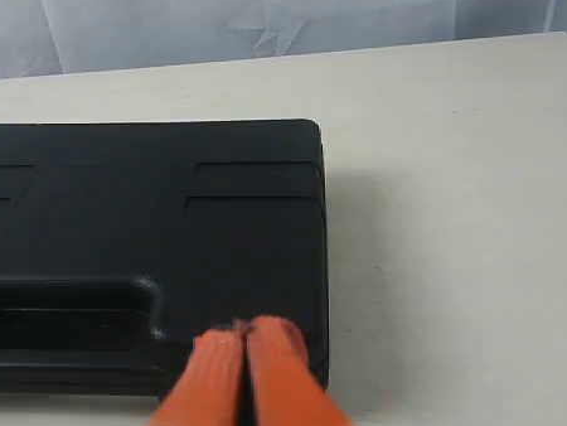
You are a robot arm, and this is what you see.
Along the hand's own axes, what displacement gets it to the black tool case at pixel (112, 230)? 7.2 centimetres to the left, 6.2 centimetres down, 21.4 centimetres forward
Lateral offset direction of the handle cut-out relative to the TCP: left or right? Left
